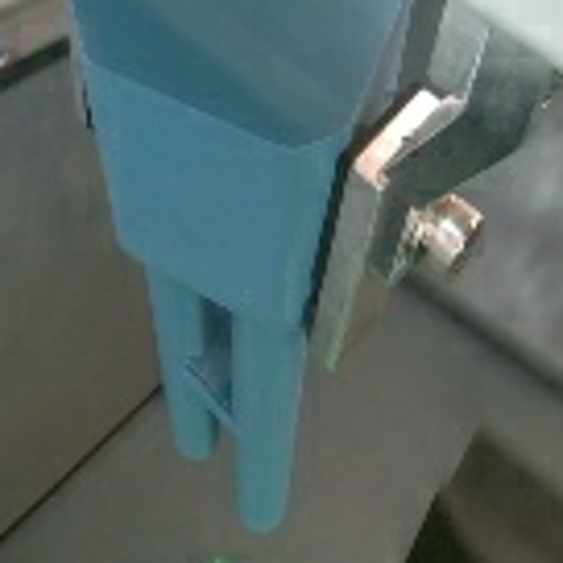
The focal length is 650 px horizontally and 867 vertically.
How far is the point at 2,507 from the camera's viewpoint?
417 millimetres

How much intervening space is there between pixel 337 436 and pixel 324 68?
1.395 feet

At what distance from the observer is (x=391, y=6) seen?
0.136 m

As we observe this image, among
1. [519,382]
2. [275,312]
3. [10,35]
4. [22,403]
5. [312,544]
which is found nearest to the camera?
[275,312]

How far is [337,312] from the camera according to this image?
0.140 meters

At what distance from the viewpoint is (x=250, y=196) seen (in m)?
0.127

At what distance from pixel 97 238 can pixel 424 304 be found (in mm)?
322

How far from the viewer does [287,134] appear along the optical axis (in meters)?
0.119

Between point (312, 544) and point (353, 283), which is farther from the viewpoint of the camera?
point (312, 544)

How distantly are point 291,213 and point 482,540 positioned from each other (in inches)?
16.59

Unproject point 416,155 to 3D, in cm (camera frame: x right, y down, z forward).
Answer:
(2.2, -1.6, 11.5)

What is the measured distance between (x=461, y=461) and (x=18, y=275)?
0.348 m

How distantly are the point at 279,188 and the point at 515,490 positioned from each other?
437 millimetres

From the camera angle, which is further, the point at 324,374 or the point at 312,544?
the point at 324,374

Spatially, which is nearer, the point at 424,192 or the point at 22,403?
the point at 424,192

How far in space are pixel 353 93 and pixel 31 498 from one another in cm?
38.9

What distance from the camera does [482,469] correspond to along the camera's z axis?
1.681 feet

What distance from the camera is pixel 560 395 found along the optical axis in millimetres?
609

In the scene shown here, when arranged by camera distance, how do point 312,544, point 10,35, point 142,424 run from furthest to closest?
point 10,35
point 142,424
point 312,544

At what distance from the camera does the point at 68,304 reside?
0.466m

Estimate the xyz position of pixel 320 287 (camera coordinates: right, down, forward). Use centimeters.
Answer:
(0.8, 0.1, 14.3)

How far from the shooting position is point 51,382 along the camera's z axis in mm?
452

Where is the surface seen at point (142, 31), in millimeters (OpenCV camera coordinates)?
(-27, -36, 125)
